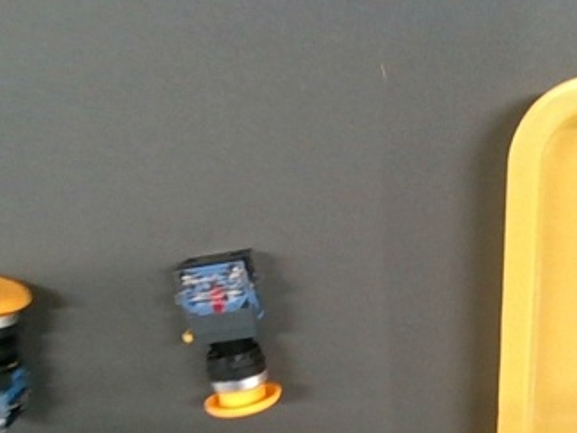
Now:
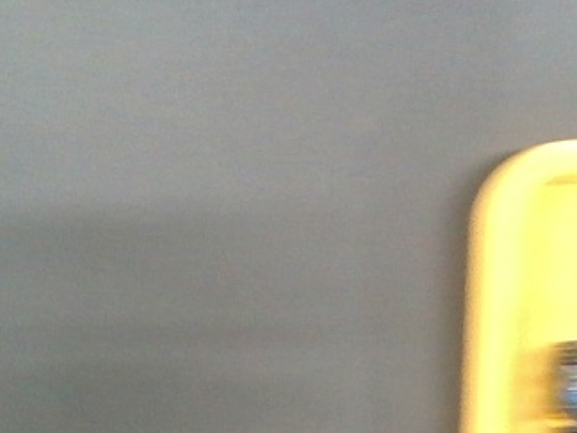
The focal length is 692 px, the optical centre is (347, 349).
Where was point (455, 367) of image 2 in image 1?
[476, 327]
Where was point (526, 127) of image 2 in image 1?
[547, 70]
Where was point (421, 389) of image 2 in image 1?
[441, 351]
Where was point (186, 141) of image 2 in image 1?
[196, 90]
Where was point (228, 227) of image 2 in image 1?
[241, 181]
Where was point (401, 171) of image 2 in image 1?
[421, 119]
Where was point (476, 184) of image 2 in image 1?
[497, 131]
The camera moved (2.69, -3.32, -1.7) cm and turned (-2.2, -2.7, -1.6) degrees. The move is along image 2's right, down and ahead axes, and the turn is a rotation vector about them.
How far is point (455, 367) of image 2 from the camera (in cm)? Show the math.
In image 1: (476, 327)
Lens distortion: small
Corrected for the turn = (476, 327) rotated by (2.2, 2.7, 1.6) degrees = (511, 304)
Disparity in y = 304 − 367 = -63 px
Pixels from centre = 304 − 349 = -45 px
Depth = (focal length × move down − pixels from centre × move ahead) / disparity = (692 × (-3.32) − (-45) × (-1.7)) / (-63) = (-2297.44 − 76.5) / (-63) = -2373.94 / (-63) = 37.7 cm
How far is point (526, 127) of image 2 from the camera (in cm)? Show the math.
In image 1: (547, 70)
Lens distortion: small
Corrected for the turn = (547, 70) rotated by (2.2, 2.7, 1.6) degrees = (595, 40)
Disparity in y = 40 − 127 = -87 px
Pixels from centre = 40 − 349 = -309 px
Depth = (focal length × move down − pixels from centre × move ahead) / disparity = (692 × (-3.32) − (-309) × (-1.7)) / (-87) = (-2297.44 − 525.3) / (-87) = -2822.74 / (-87) = 32.4 cm
